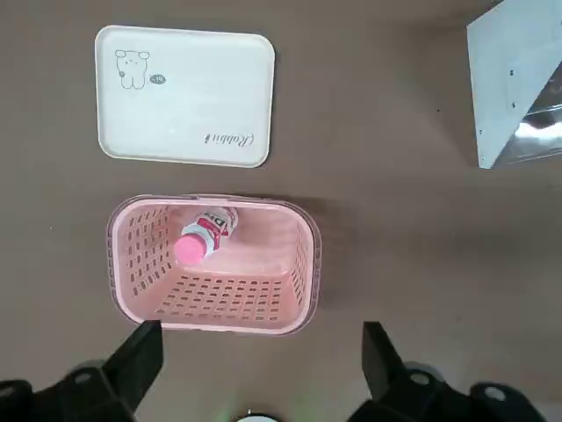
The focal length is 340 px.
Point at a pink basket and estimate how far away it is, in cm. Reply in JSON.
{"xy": [256, 286], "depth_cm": 63.5}
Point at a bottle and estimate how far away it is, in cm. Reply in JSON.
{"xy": [213, 226], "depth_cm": 49.5}
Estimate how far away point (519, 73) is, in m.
0.46
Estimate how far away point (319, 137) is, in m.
0.60
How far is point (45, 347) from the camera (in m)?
0.71
